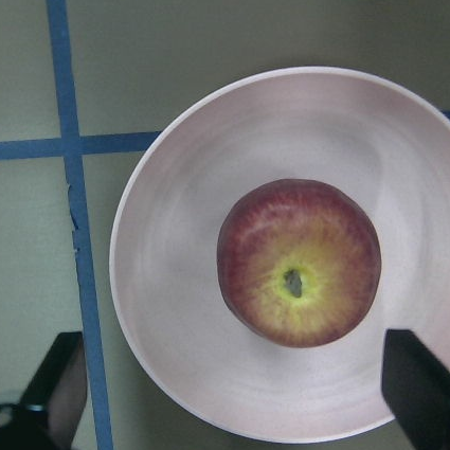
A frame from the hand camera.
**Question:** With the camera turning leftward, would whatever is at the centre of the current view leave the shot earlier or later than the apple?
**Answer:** Later

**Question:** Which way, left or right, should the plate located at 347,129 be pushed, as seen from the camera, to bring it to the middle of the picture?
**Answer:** Left

